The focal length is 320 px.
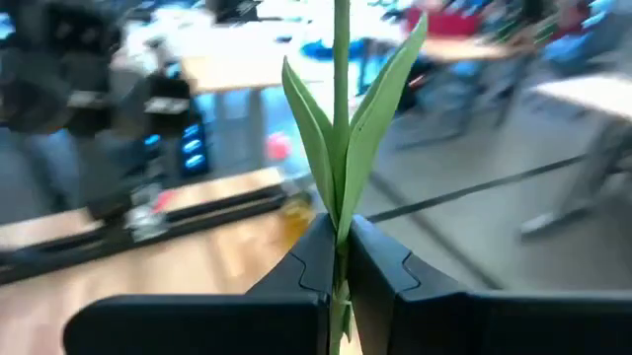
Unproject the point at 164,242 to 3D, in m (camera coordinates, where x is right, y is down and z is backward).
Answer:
(-0.315, 0.143, -0.673)

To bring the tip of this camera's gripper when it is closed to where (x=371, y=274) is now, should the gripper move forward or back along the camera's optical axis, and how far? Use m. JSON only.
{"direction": "back", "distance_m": 0.035}

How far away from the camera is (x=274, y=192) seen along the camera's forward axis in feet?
2.615

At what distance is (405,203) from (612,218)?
139.9cm

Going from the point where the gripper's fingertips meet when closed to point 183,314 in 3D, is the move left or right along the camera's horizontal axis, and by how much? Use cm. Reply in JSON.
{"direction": "left", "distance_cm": 2.4}

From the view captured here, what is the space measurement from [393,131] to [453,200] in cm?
110.6

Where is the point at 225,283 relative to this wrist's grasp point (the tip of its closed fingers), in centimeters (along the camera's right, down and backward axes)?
(-17.4, 18.4, -48.4)

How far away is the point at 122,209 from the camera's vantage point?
61.3 cm

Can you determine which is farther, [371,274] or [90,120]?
[90,120]

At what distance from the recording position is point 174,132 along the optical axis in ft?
1.040

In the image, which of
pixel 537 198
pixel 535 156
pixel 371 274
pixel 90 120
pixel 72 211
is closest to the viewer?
pixel 371 274

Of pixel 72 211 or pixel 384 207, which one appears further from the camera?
pixel 384 207

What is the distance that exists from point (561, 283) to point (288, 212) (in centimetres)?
177.9

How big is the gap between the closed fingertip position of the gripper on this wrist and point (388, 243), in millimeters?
30

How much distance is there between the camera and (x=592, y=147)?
1817 millimetres

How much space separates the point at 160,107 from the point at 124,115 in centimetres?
4.0

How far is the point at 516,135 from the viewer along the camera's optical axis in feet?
10.643

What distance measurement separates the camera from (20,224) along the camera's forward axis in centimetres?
68.7

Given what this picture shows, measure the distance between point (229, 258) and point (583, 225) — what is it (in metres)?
2.418

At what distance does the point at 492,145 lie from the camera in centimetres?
303.0

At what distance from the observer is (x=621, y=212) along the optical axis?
7.238 feet

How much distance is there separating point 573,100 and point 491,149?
4.630ft

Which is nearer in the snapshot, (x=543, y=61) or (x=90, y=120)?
(x=90, y=120)

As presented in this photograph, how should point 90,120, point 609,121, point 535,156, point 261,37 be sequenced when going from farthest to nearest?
1. point 535,156
2. point 261,37
3. point 609,121
4. point 90,120

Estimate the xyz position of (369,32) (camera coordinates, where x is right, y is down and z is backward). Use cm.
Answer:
(53.3, -135.9, -305.4)

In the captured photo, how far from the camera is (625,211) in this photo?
221.8cm

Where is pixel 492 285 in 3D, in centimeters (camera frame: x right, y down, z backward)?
(92.5, 57.8, -165.1)
